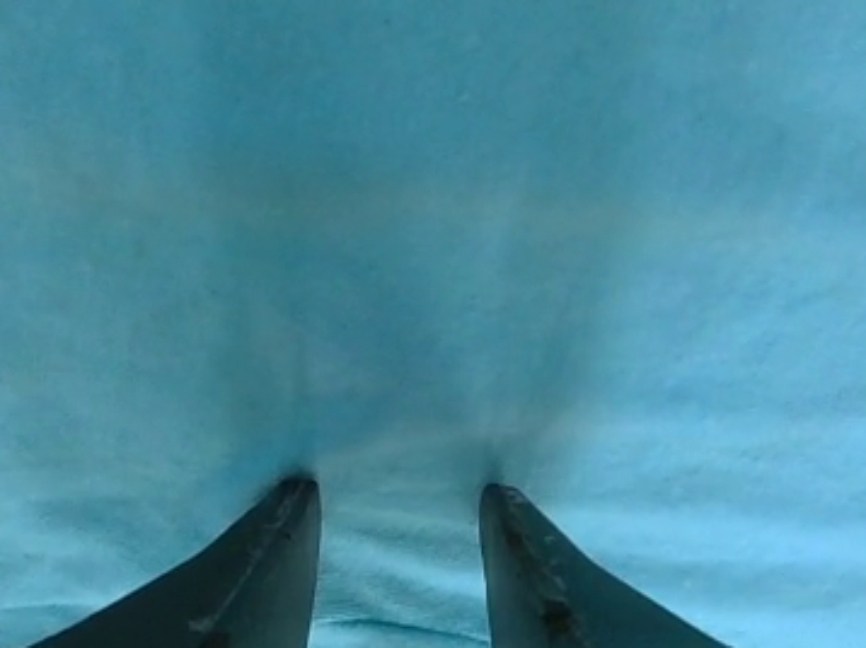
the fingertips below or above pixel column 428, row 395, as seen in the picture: below
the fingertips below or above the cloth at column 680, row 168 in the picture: below
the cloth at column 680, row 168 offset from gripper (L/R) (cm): right 4
